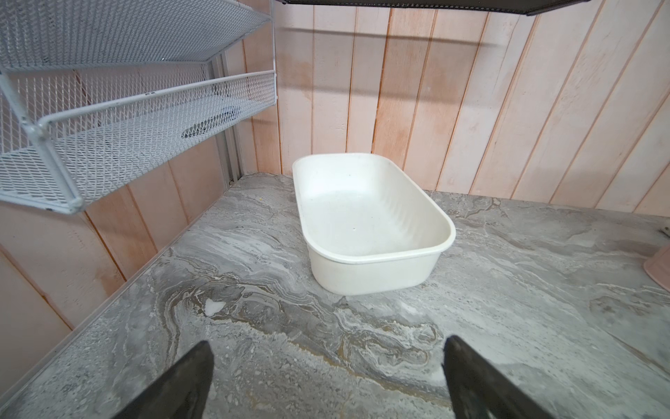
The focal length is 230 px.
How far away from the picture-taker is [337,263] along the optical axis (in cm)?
21.6

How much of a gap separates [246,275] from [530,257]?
1.214 ft

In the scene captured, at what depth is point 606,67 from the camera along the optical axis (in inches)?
13.61

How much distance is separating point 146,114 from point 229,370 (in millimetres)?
199

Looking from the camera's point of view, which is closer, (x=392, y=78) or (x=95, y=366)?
(x=95, y=366)

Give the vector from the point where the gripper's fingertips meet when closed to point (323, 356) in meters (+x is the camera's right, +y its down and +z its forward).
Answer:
(-0.005, 0.065, 0.109)

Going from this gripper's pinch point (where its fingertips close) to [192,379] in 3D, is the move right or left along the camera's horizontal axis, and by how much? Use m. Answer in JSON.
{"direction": "left", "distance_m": 0.045}

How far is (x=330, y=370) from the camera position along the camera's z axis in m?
0.196

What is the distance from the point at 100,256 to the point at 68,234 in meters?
0.043

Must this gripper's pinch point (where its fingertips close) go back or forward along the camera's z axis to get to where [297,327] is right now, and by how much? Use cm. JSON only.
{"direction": "forward", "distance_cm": 13.1}

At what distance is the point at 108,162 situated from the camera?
0.146 meters

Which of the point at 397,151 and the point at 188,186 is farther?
the point at 397,151

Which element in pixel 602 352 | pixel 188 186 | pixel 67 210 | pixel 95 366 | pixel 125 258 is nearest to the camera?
pixel 67 210

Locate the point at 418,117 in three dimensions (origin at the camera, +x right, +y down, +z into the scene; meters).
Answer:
(0.159, -0.160, 0.413)

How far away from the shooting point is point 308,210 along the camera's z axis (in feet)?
1.266

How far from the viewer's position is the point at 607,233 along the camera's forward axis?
36.3cm

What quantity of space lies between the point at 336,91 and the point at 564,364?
1.419 feet

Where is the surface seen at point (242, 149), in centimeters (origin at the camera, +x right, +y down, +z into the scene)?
(-18.1, -12.6, 49.2)

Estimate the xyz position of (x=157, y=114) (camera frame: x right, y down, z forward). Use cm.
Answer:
(-13.5, -7.4, 18.5)

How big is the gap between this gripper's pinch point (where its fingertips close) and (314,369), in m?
0.124

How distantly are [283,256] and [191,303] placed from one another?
0.354ft

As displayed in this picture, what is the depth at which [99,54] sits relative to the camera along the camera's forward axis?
218mm

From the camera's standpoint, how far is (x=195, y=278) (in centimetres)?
26.7

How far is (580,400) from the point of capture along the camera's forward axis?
18.5cm

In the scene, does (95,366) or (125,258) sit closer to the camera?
(95,366)

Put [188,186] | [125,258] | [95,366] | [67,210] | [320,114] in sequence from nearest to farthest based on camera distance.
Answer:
[67,210] < [95,366] < [125,258] < [188,186] < [320,114]

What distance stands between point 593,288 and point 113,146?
18.97 inches
